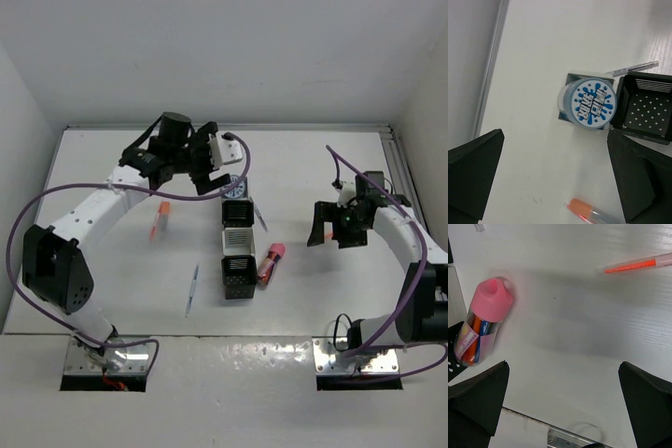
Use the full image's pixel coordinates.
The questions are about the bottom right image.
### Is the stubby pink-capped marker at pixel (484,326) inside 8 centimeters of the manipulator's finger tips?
no

